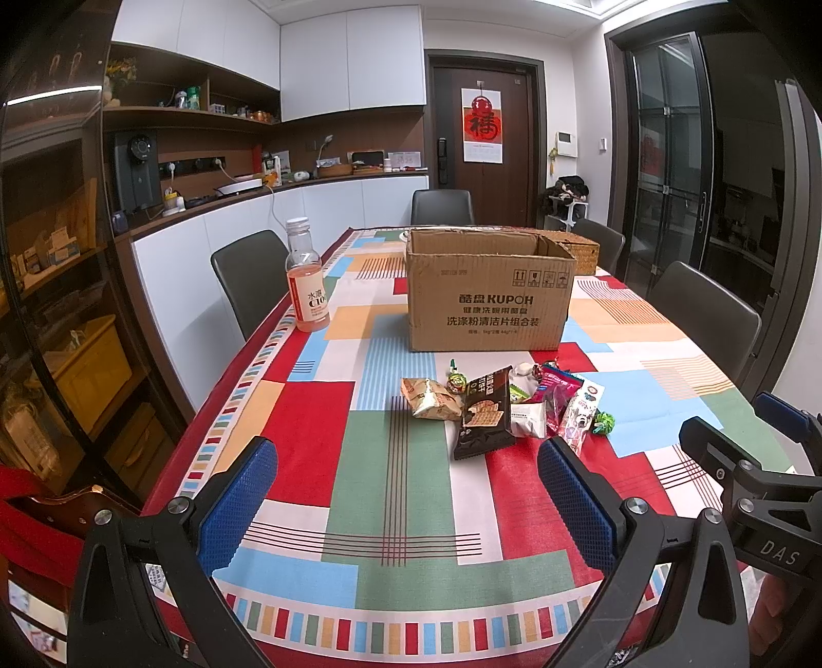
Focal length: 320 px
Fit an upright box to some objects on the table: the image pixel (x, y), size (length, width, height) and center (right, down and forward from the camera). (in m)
1. black snack package: [485, 427]; [0.099, 0.052, 0.042]; [0.077, 0.086, 0.317] m

